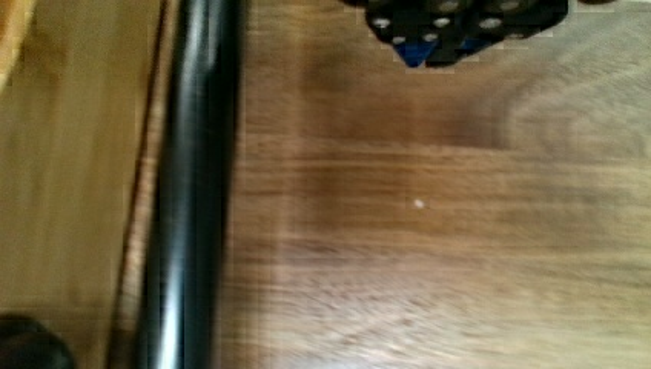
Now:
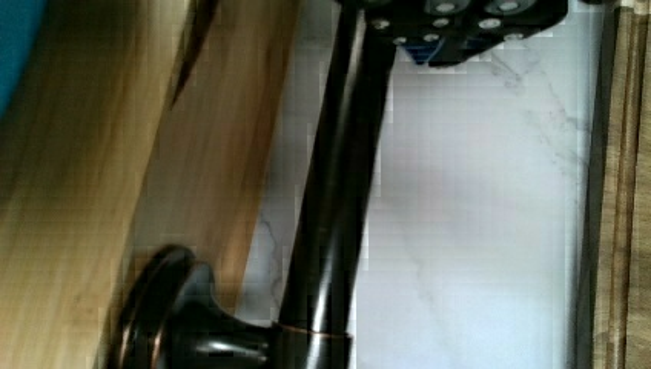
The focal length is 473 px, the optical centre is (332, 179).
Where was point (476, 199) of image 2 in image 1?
out of view
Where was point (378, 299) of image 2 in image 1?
out of view
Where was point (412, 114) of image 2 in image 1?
out of view
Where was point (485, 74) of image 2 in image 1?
out of view
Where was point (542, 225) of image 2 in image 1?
out of view
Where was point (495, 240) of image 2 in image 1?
out of view
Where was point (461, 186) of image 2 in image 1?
out of view
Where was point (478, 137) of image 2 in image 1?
out of view
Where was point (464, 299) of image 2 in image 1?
out of view
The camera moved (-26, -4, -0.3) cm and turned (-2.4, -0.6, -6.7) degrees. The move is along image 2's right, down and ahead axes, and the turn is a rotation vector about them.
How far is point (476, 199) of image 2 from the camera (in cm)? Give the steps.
In image 1: out of view, so can't triangulate
Depth ≈ 23.4 cm
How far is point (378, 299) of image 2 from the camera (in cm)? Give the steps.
In image 1: out of view, so can't triangulate
Depth ≈ 22.6 cm
